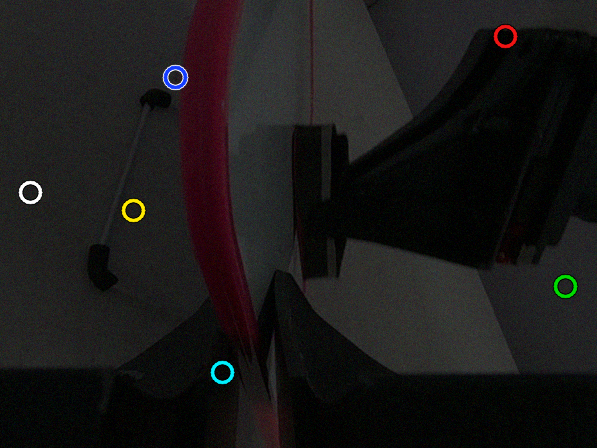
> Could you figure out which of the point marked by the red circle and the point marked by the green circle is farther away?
Of the pair the point marked by the red circle and the point marked by the green circle, the one farther out is the point marked by the green circle.
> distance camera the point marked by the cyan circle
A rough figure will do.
The depth at the point marked by the cyan circle is 9 centimeters.
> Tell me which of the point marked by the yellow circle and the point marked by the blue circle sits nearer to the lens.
Comparing the point marked by the yellow circle with the point marked by the blue circle, the nearer to the camera is the point marked by the yellow circle.
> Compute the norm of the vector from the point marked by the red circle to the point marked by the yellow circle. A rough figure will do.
Taking depth into account, the point marked by the red circle and the point marked by the yellow circle are 22 centimeters apart.
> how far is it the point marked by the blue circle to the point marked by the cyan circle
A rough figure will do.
Straight-line distance, the point marked by the blue circle to the point marked by the cyan circle: 33 centimeters.
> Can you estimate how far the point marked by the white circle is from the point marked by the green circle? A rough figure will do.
A straight line from the point marked by the green circle to the point marked by the white circle would be 72 centimeters long.
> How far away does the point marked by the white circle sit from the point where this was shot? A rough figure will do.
Measured from the camera, the point marked by the white circle is 25 centimeters away.
